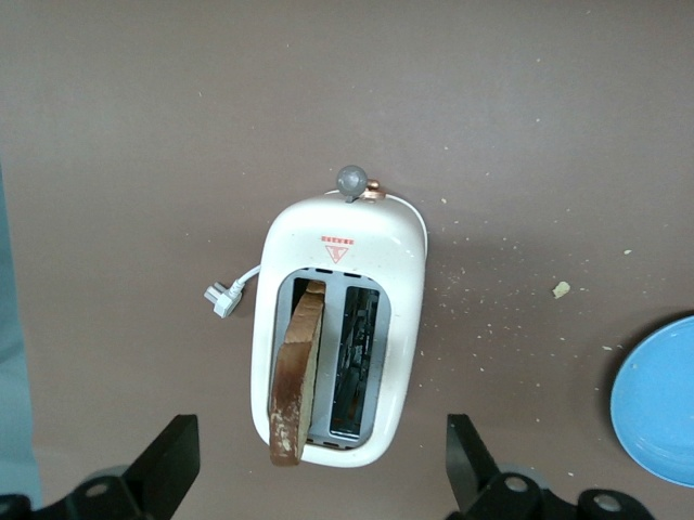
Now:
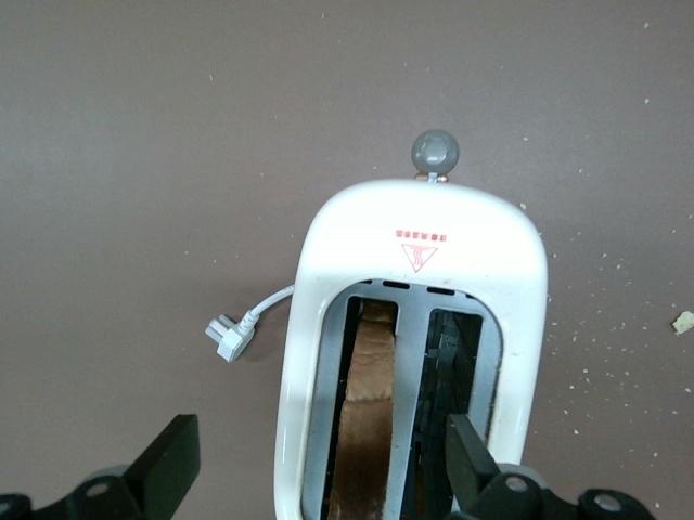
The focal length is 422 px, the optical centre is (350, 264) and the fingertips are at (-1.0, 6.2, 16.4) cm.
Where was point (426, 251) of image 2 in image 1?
[341, 250]
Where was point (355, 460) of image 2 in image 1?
[283, 374]
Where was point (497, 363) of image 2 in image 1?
[387, 321]
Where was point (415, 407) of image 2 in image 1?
[340, 348]
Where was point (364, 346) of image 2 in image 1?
[301, 310]
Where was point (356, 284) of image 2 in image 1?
[298, 270]
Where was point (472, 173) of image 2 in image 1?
[405, 174]
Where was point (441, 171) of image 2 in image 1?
[355, 194]
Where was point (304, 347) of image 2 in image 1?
[266, 310]
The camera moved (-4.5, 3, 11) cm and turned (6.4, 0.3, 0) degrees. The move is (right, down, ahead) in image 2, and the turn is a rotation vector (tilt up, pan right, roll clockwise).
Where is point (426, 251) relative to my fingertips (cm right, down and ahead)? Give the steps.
In image 1: (341, 250)
Lens distortion: small
With the camera's turn undone = (341, 250) rotated by (-6.4, -0.3, 0) degrees = (339, 297)
Parallax in x = 339 − 426 = -87 px
Pixels from centre = 339 − 350 = -11 px
Depth = (focal length × move right − pixels from centre × move ahead) ÷ parallax = (422 × (-4.5) − (-11) × 11) ÷ (-87) = (-1899 − (-121)) ÷ (-87) = -1778 ÷ (-87) = 20.4 cm
Right of the camera = (x − centre x) × depth ÷ focal length = (426 − 350) × 20.4 ÷ 422 = 3.7 cm
Down from the camera = (y − centre y) × depth ÷ focal length = (251 − 264) × 20.4 ÷ 422 = -0.6 cm
From the fingertips = (right, down, depth) − fingertips = (3.7, -0.6, 20.4) − (-1.0, 6.2, 16.4) = (4.7, -6.8, 4.0) cm
Is that point where the fingertips would close? no
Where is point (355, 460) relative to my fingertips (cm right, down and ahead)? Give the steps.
In image 1: (283, 374)
Lens distortion: small
With the camera's turn undone = (283, 374) rotated by (-6.4, -0.3, 0) degrees = (278, 426)
Parallax in x = 278 − 355 = -77 px
Pixels from centre = 278 − 350 = -72 px
Depth = (focal length × move right − pixels from centre × move ahead) ÷ parallax = (422 × (-4.5) − (-72) × 11) ÷ (-77) = (-1899 − (-792)) ÷ (-77) = -1107 ÷ (-77) = 14.4 cm
Right of the camera = (x − centre x) × depth ÷ focal length = (355 − 350) × 14.4 ÷ 422 = 0.2 cm
Down from the camera = (y − centre y) × depth ÷ focal length = (460 − 264) × 14.4 ÷ 422 = 6.7 cm
From the fingertips = (right, down, depth) − fingertips = (0.2, 6.7, 14.4) − (-1.0, 6.2, 16.4) = (1.2, 0.5, -2.0) cm
Is that point where the fingertips would close? yes
